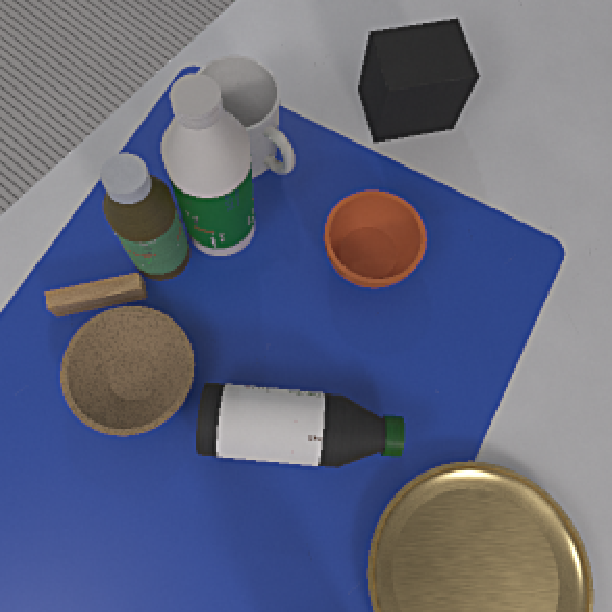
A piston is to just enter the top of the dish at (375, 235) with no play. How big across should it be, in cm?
7.4
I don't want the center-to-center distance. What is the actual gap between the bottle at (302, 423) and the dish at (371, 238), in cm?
9.1
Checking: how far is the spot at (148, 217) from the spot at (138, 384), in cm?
13.7
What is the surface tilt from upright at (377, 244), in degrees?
89
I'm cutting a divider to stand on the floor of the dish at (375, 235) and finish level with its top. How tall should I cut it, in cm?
3.3
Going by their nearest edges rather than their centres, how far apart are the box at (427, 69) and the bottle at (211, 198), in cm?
13.2
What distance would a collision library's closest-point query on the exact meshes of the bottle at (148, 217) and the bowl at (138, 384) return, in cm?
3.3
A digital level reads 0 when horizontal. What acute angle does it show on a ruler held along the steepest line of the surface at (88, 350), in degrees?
42
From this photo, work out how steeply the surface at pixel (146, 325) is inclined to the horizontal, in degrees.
42
